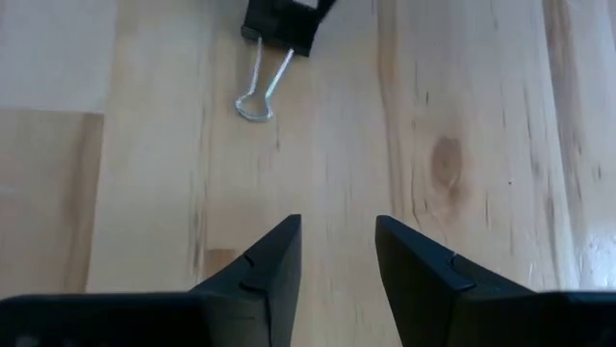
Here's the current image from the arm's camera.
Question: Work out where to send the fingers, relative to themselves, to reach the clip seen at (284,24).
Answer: 2cm left / 7cm up / 6cm forward

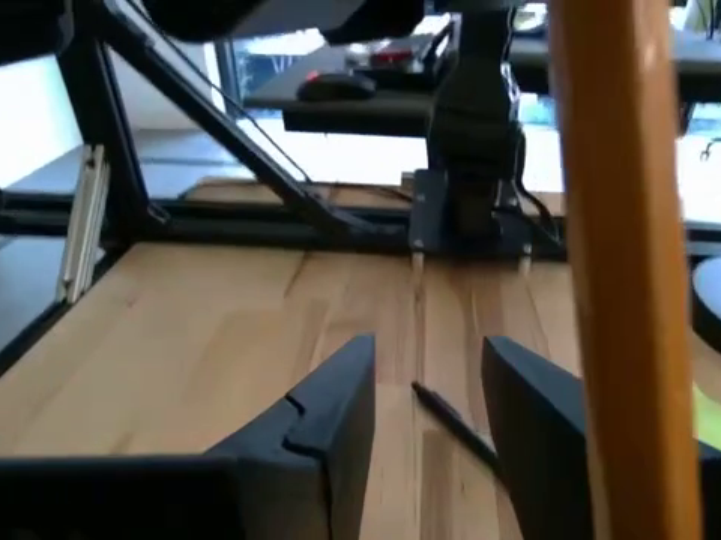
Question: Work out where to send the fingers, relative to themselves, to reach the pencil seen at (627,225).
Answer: 1cm right / 5cm up / 6cm back

